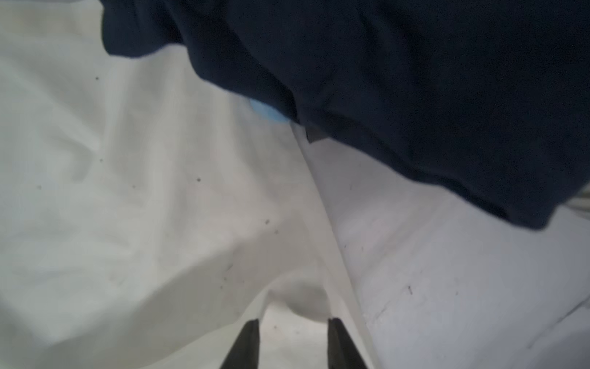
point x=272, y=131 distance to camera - 153 mm
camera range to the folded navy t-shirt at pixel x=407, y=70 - 89 mm
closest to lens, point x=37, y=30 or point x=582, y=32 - Point x=582, y=32
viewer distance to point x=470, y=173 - 75 mm
